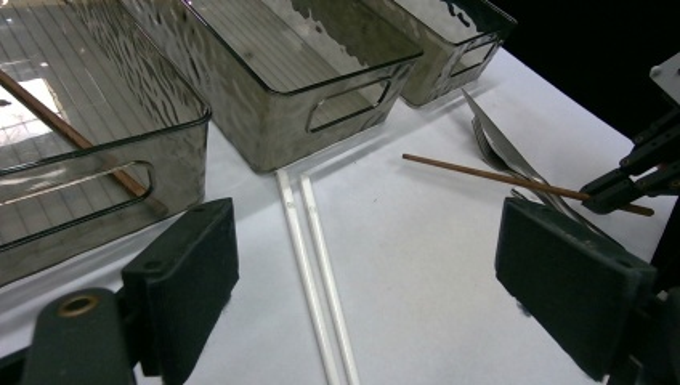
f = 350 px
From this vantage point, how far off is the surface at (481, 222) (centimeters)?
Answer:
~29.6cm
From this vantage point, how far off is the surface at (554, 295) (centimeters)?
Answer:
~7.6cm
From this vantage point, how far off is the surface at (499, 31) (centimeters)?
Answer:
~36.8cm
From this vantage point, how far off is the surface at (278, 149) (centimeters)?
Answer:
~24.1cm
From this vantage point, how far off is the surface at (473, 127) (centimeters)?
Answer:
~35.9cm
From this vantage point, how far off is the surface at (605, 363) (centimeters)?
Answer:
~6.6cm
